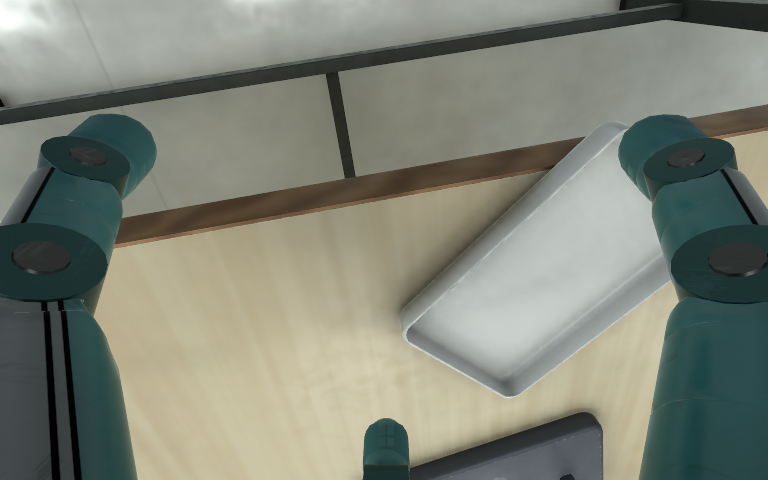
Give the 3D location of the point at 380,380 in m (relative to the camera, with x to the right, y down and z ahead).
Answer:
(-0.002, 0.094, 0.285)

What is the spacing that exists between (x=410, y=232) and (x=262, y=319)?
98mm

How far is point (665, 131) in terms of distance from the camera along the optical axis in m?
0.10

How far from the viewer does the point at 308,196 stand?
22.3 centimetres

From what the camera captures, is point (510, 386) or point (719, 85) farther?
point (719, 85)

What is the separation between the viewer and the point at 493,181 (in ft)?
0.72

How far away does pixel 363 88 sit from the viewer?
1.02 m

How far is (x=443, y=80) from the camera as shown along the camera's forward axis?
1.04m

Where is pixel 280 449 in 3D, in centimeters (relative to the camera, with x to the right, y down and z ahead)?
(-7.5, 15.1, 30.7)

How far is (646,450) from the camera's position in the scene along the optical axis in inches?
2.26

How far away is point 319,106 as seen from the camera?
1.02m

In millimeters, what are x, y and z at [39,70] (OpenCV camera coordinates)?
(-726, -357, 895)

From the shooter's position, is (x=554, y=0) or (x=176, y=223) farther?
(x=554, y=0)

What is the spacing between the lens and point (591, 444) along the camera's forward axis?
0.34m

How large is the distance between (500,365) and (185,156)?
97.6cm

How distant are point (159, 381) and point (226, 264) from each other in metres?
0.10

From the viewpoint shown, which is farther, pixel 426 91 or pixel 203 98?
pixel 426 91

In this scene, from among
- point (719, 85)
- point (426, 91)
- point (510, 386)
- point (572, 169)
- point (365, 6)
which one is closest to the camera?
point (572, 169)

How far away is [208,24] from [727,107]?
1378mm

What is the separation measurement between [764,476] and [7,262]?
0.10 m

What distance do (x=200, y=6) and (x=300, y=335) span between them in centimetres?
89.2

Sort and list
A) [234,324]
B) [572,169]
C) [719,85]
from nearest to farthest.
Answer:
[572,169] < [234,324] < [719,85]

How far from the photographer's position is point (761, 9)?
694mm
